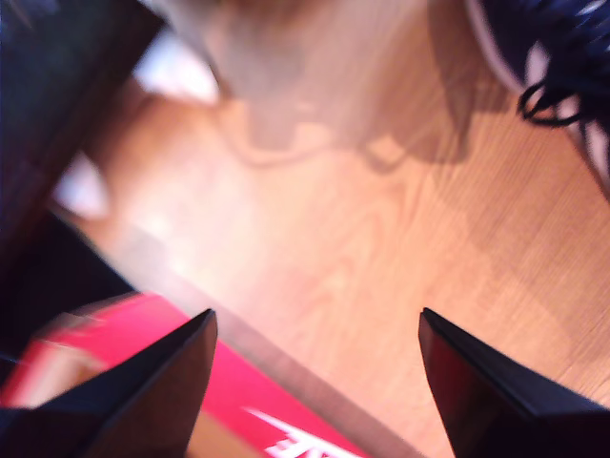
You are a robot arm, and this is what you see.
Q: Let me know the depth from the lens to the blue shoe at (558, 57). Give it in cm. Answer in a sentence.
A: In camera coordinates, the blue shoe at (558, 57) has a depth of 23.5 cm.
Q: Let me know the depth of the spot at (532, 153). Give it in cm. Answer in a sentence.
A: In camera coordinates, the spot at (532, 153) has a depth of 29.1 cm.
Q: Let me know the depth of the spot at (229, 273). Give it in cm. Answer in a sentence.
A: In camera coordinates, the spot at (229, 273) has a depth of 34.6 cm.
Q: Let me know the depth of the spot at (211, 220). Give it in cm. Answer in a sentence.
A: In camera coordinates, the spot at (211, 220) has a depth of 34.8 cm.
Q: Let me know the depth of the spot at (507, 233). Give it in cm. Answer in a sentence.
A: In camera coordinates, the spot at (507, 233) has a depth of 29.7 cm.
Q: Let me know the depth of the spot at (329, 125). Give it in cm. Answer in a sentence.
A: In camera coordinates, the spot at (329, 125) has a depth of 32.1 cm.
